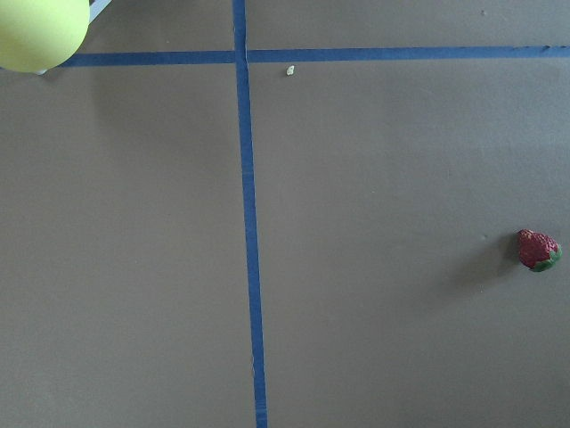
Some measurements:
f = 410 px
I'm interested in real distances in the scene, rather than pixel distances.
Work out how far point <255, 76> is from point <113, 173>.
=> 0.138 m.
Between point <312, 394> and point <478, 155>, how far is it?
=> 0.255 m.
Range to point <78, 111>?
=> 0.325 m.
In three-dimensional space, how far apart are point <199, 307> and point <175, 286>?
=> 0.027 m.
